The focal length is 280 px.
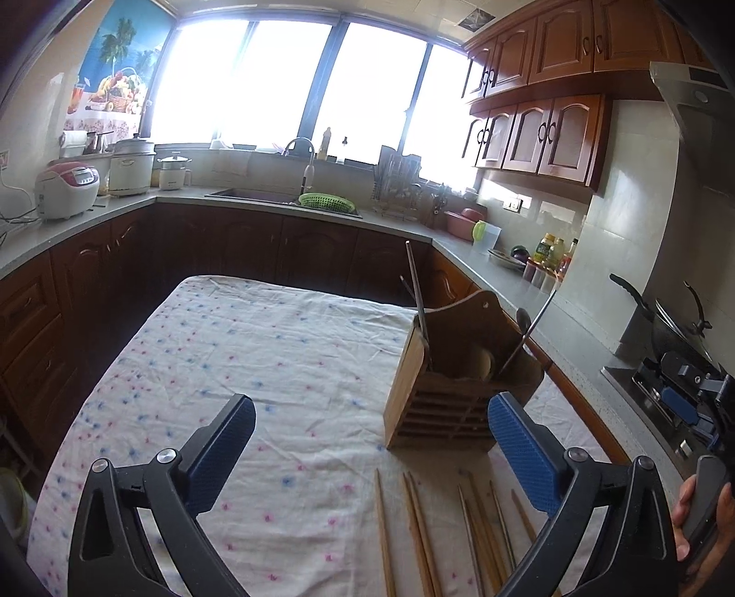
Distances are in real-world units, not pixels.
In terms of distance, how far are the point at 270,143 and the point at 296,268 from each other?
95.5 cm

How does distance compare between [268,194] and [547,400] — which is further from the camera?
[268,194]

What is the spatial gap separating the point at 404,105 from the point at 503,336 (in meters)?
1.98

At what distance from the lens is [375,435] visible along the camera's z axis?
31.3 cm

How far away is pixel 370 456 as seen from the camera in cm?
28.4

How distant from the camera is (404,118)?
5.366ft

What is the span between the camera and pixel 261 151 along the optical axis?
4.768 ft

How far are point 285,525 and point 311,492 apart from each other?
0.04 metres

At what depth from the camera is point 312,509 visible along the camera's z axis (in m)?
0.21

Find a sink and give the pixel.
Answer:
(276, 195)

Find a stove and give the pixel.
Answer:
[662, 395]

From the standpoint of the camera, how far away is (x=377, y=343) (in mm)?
486

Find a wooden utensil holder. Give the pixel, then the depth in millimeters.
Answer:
[441, 404], 267 millimeters

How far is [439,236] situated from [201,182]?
1.54m

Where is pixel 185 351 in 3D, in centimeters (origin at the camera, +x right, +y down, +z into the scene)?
(-26.7, 5.2, 33.8)

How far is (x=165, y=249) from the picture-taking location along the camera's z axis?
3.751 ft

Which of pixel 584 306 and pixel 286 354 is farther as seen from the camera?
pixel 584 306

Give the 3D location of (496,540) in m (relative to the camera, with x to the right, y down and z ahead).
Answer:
(0.129, 0.236, 0.202)

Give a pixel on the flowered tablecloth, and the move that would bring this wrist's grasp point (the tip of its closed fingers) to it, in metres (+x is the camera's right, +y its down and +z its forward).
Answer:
[276, 358], offset (-0.137, 0.029, 0.256)

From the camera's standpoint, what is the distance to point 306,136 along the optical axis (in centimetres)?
160.7

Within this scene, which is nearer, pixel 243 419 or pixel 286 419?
pixel 243 419
